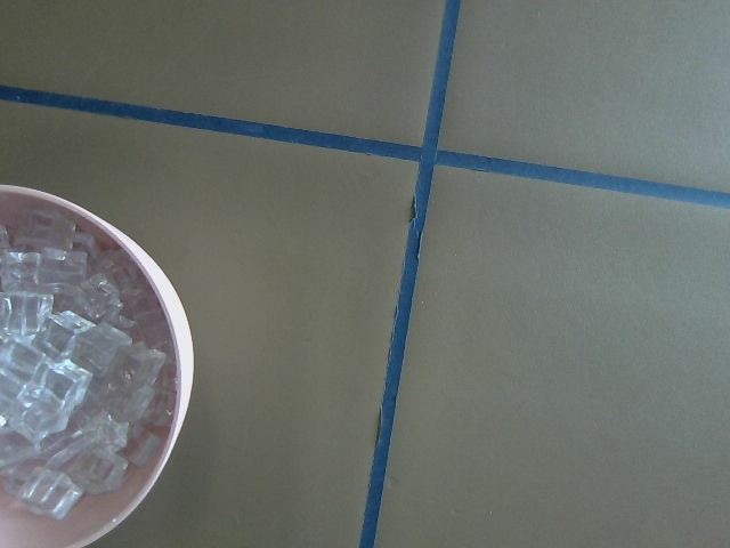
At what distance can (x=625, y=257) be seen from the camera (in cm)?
36.6

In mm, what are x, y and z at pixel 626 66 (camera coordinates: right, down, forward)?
(179, -141, 361)

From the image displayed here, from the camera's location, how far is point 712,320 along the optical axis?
0.367 metres

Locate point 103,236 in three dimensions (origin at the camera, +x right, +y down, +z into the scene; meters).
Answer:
(-0.160, -0.021, 0.320)

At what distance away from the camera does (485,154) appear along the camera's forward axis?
14.37 inches

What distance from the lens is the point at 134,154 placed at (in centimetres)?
36.9

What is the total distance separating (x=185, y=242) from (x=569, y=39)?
301 millimetres

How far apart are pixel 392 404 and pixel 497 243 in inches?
5.30

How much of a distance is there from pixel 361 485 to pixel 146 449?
147 mm

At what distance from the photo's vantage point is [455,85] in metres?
0.364

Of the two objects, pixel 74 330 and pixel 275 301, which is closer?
pixel 74 330

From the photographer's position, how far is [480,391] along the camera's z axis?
1.216 ft

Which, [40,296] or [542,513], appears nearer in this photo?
[40,296]

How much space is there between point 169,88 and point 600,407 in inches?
14.75

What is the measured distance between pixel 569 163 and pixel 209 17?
269 mm

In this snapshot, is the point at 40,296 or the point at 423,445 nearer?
the point at 40,296

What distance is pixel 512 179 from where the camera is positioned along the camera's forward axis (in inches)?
14.38

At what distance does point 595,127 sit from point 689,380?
0.189 metres

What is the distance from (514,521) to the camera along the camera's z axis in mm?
373

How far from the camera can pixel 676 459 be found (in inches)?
14.57

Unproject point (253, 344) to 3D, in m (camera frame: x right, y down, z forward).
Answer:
(-0.079, 0.051, 0.372)
